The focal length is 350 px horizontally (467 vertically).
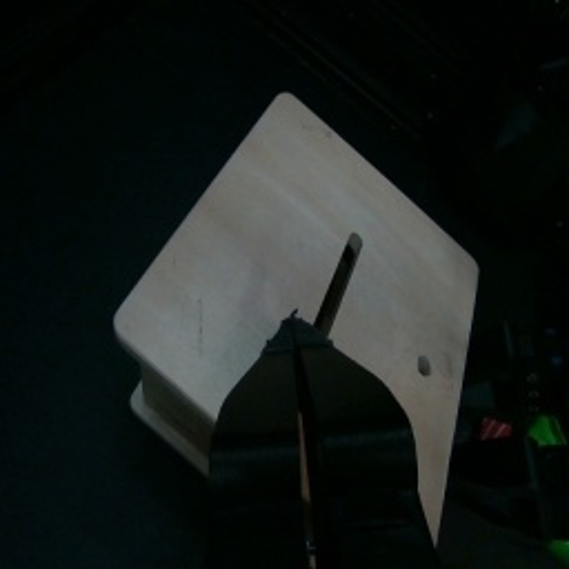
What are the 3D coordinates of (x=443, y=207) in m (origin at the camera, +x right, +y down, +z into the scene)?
(0.180, -0.068, 0.395)

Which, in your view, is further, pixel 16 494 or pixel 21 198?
pixel 21 198

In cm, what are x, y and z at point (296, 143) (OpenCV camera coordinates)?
(0.6, -6.0, 19.4)

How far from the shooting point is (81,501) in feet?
0.637

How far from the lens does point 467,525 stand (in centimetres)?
26.6

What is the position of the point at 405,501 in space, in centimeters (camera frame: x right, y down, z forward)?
(2.5, 3.3, 7.1)

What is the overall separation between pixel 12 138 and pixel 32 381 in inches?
5.60

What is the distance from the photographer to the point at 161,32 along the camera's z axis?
13.49 inches

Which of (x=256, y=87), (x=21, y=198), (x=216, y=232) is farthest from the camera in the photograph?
(x=256, y=87)

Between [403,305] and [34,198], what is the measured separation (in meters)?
0.253

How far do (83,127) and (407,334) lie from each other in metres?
0.271

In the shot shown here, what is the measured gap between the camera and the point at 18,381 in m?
0.204

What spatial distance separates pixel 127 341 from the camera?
0.433 ft

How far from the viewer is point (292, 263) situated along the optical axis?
16.7 centimetres

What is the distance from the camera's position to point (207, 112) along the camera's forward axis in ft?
1.073

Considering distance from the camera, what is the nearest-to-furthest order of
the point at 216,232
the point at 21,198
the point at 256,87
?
1. the point at 216,232
2. the point at 21,198
3. the point at 256,87

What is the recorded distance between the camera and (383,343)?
170 millimetres

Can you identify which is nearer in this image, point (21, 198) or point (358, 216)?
point (358, 216)

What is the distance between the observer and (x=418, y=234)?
202mm

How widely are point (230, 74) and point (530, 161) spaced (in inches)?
12.87

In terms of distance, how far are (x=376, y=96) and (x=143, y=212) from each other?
297 mm

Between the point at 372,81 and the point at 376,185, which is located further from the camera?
the point at 372,81

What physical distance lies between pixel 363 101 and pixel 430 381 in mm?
316
